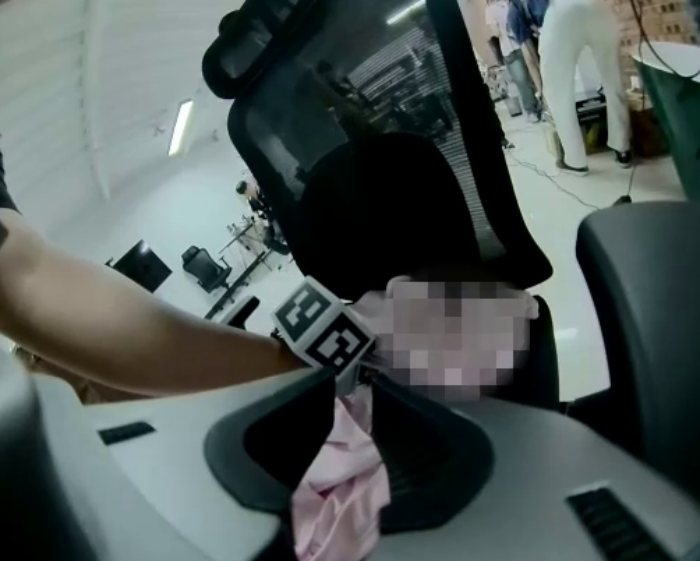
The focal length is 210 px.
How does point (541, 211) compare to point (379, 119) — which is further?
point (541, 211)

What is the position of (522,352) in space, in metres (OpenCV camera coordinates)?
(0.213, 0.093, 0.214)

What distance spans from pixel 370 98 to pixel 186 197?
15.090 ft

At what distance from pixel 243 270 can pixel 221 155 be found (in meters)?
2.676

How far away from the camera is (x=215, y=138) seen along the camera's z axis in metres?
3.727

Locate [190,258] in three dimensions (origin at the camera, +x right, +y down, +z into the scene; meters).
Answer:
(-2.829, -0.343, 3.219)

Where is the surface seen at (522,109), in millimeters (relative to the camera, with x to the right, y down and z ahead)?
(2383, -2318, 1855)

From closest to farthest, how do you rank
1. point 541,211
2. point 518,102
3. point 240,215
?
1. point 541,211
2. point 518,102
3. point 240,215

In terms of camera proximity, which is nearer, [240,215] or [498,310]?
[498,310]

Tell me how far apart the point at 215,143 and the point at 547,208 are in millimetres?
5761

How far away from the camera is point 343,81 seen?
0.754ft

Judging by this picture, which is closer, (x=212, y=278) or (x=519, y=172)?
(x=519, y=172)

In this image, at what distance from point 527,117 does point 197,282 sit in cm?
578.7

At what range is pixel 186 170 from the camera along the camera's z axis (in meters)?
3.266

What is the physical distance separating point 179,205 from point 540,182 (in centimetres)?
511.5

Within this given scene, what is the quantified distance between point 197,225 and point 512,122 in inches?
214.58

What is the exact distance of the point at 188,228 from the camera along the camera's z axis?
3324 mm

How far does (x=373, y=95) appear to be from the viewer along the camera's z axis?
0.733 ft

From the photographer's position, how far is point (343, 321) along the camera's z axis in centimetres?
20.0

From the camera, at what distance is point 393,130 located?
0.238 m

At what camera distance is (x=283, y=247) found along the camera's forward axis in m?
2.955

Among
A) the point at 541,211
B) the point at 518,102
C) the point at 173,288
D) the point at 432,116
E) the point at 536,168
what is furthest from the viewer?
the point at 173,288

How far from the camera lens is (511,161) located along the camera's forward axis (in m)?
1.450
